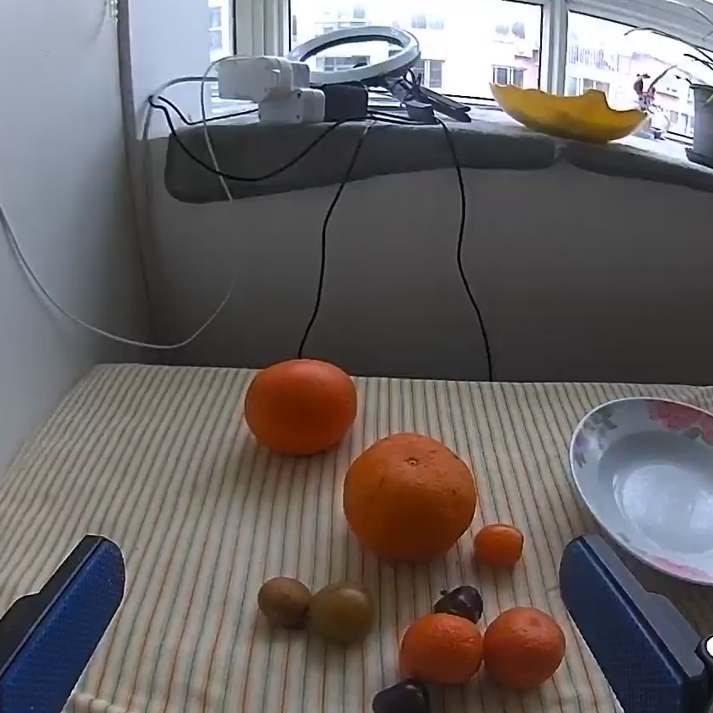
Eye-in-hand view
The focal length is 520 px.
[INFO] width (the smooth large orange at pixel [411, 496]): 7.1 cm
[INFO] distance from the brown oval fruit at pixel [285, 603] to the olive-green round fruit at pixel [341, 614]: 3.0 cm
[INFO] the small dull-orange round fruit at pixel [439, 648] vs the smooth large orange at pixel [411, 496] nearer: the small dull-orange round fruit
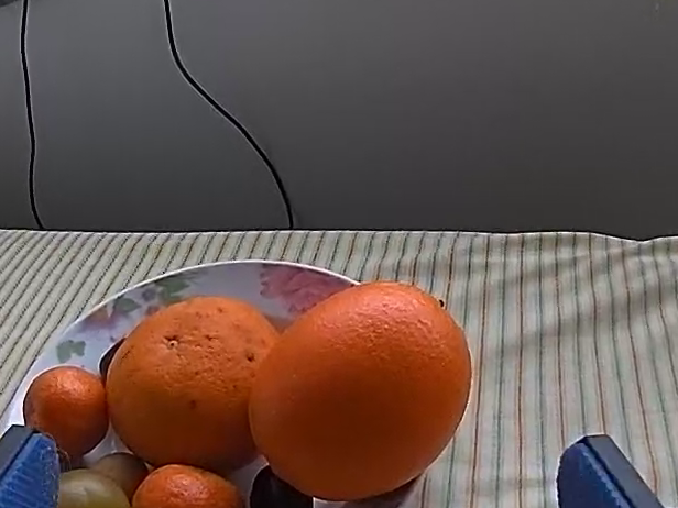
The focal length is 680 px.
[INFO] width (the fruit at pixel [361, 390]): 7.3 cm
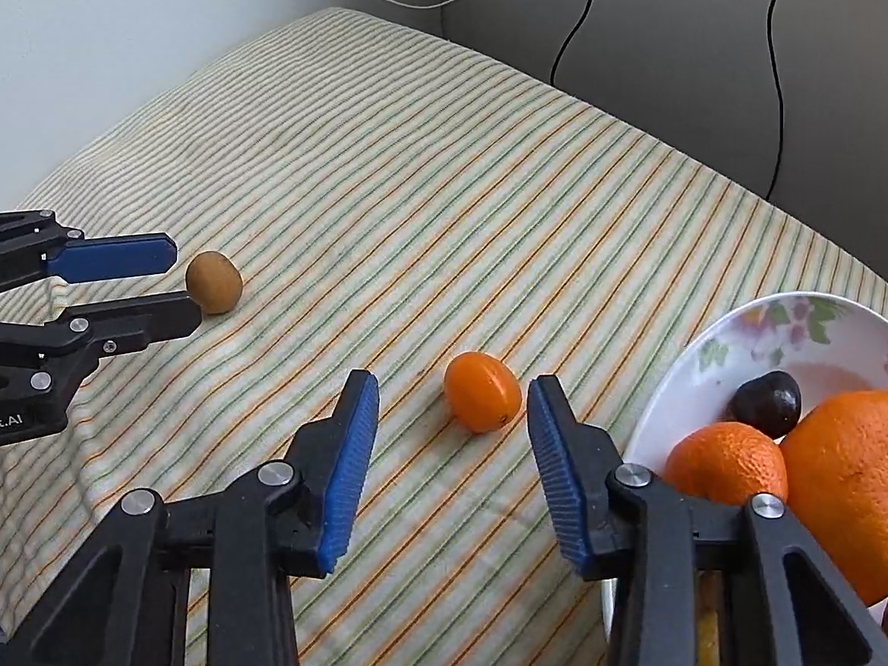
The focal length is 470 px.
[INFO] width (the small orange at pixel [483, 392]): 2.3 cm
